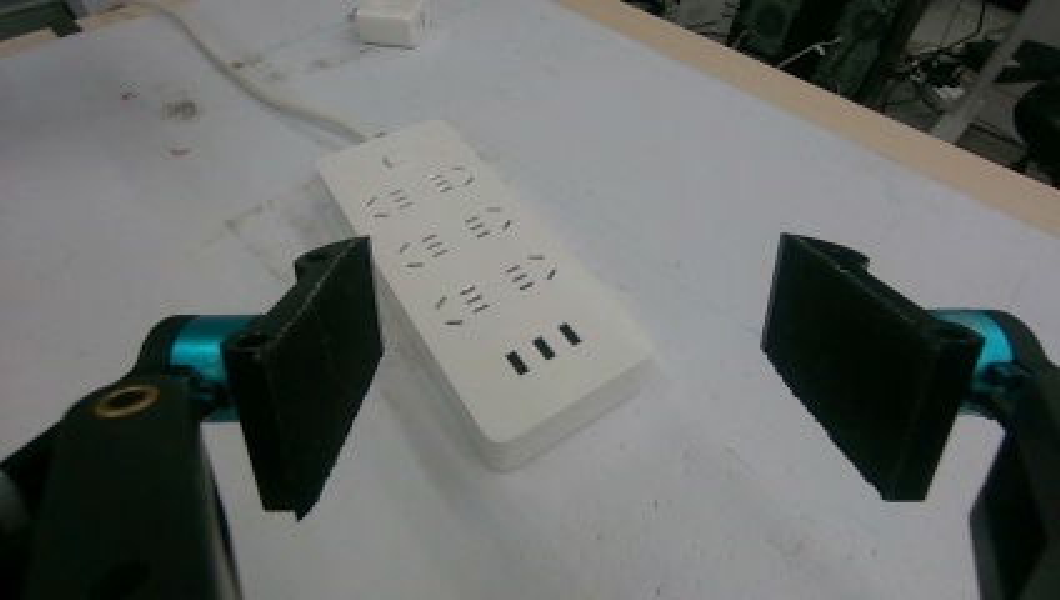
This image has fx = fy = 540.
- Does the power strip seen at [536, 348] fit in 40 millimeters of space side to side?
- Nope.
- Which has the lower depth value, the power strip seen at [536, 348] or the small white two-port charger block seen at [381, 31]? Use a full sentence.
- In this photo, of the power strip seen at [536, 348] and the small white two-port charger block seen at [381, 31], the one closer to the camera is the power strip.
